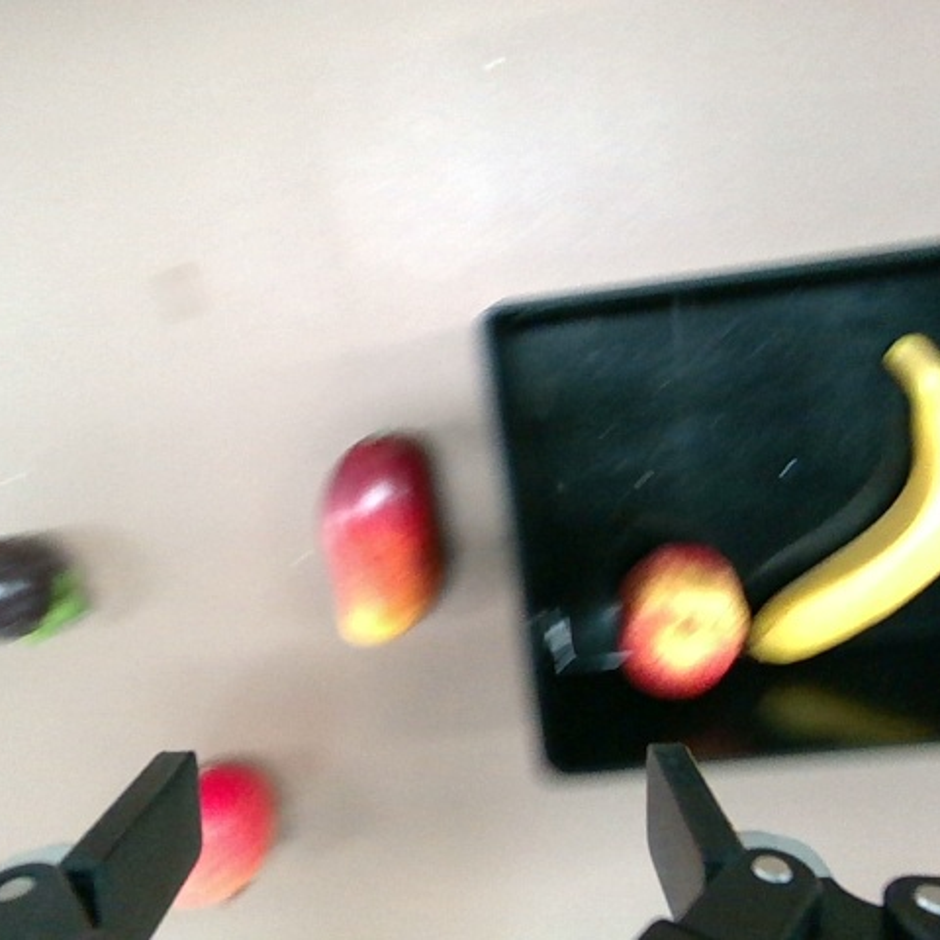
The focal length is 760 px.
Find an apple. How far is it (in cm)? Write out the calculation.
Pixel: (686, 621)
Endpoints: (685, 545), (685, 698)
Apparent span = 698 − 545 = 153 px
Actual span ≈ 8.6 cm
Distance = focal length × actual span / apparent span = 760 × 8.6 / 153 = 42.7 cm
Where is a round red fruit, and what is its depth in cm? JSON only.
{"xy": [230, 833], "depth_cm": 46.1}
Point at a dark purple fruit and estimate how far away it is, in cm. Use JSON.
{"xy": [14, 588], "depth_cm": 43.7}
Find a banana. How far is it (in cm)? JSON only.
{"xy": [915, 521], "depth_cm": 40.2}
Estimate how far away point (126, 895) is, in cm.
11.8
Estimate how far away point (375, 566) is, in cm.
41.0
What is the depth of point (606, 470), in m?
0.439
